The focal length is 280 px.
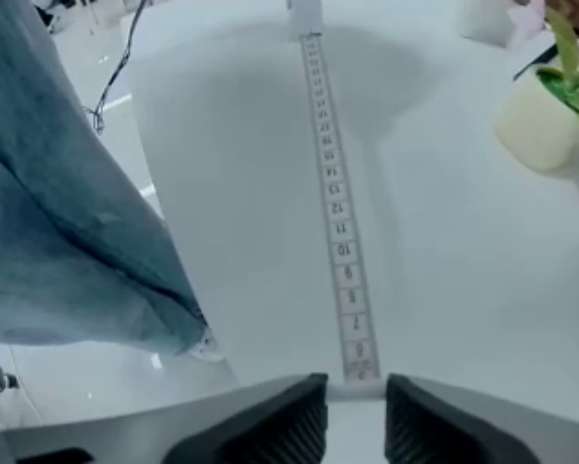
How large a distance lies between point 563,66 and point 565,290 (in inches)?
9.18

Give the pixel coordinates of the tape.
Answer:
(338, 211)

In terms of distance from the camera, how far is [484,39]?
1.147 ft

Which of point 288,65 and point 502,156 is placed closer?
point 502,156

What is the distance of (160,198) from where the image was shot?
0.793ft

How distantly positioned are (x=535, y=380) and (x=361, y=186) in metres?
0.220

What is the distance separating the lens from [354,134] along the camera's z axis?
259 millimetres

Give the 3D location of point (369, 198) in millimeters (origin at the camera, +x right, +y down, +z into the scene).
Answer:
(66, -28, 225)

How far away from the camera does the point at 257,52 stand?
1.112 feet

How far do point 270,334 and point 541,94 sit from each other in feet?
1.071

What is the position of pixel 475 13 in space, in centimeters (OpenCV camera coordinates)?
(28.0, -36.6, 31.7)

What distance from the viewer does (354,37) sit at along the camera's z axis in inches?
13.69

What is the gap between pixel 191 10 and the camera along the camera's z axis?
0.429m

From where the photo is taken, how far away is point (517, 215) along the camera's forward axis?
8.09 inches

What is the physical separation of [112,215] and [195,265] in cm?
40.7

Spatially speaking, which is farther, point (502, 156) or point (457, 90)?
point (457, 90)

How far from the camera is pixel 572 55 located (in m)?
0.154
